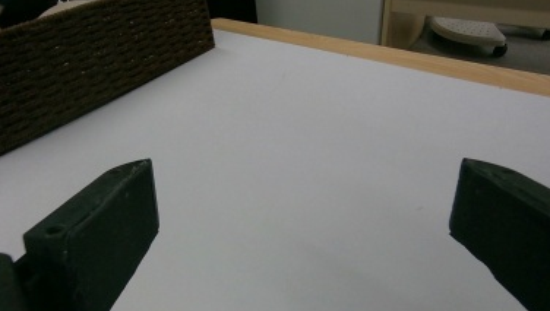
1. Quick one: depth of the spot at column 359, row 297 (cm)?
It's roughly 20.8 centimeters from the lens.
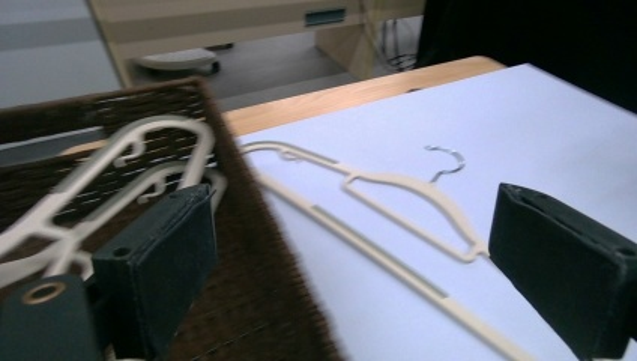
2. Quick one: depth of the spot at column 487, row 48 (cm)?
It's roughly 126.2 centimeters from the lens.
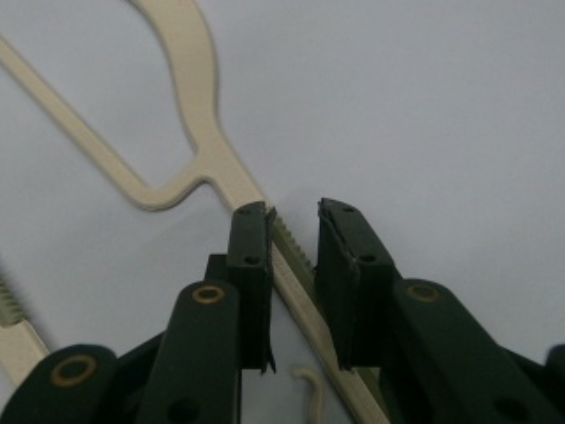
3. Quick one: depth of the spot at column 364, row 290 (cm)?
It's roughly 7.4 centimeters from the lens.
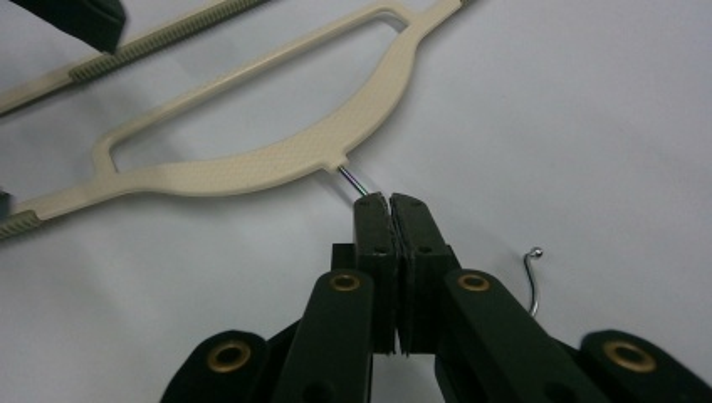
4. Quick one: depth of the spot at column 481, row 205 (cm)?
It's roughly 13.4 centimeters from the lens.
